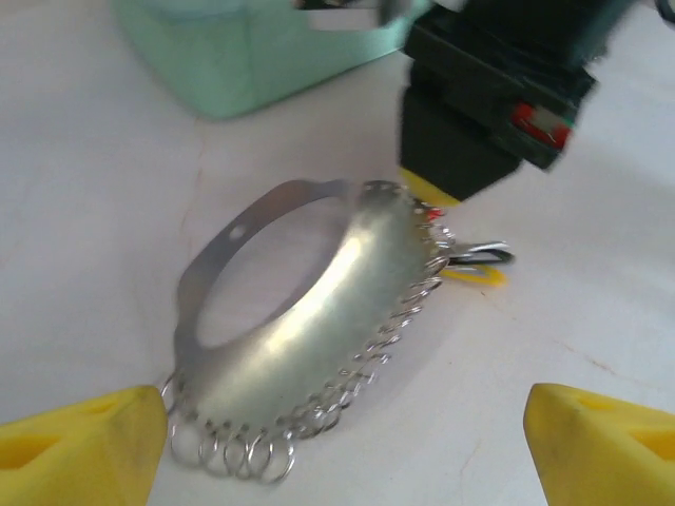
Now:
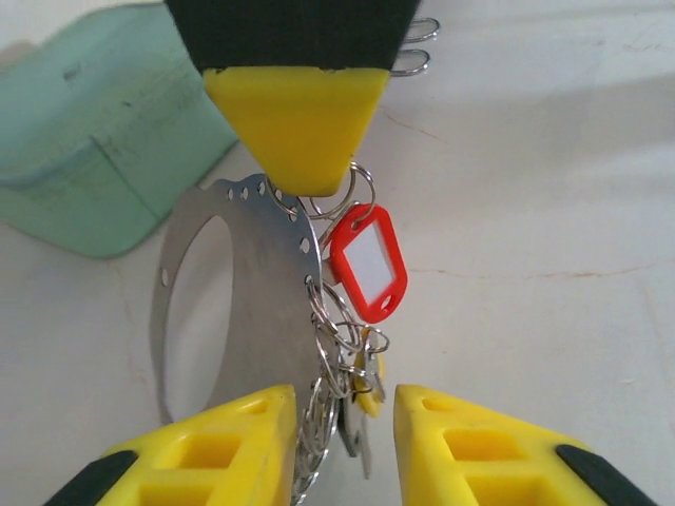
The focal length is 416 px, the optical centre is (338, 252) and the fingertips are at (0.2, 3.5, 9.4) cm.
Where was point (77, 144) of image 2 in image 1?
[228, 4]
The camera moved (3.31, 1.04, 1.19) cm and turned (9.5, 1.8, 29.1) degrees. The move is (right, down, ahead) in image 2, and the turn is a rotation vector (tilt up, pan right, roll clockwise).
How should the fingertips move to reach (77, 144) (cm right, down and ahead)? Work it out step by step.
Match in image 1: (228, 4)
Lens distortion: small
Corrected for the turn = (228, 4) rotated by (-9.5, -1.8, -29.1) degrees = (137, 165)
Parallax in x = 137 − 77 = 60 px
Pixels from centre = 137 − 338 = -201 px
Depth = (focal length × move right − pixels from centre × move ahead) / parallax = (416 × 3.31 − (-201) × 1.19) / 60 = (1376.96 − (-239.19)) / 60 = 1616.15 / 60 = 26.9 cm
Right of the camera ≈ -17.0 cm
Down from the camera ≈ -7.1 cm
From the fingertips = (right, down, depth) − fingertips = (-17.0, -7.1, 26.9) − (0.2, 3.5, 9.4) = (-17.2, -10.6, 17.5) cm
If I closed now, would that point be between the fingertips? no
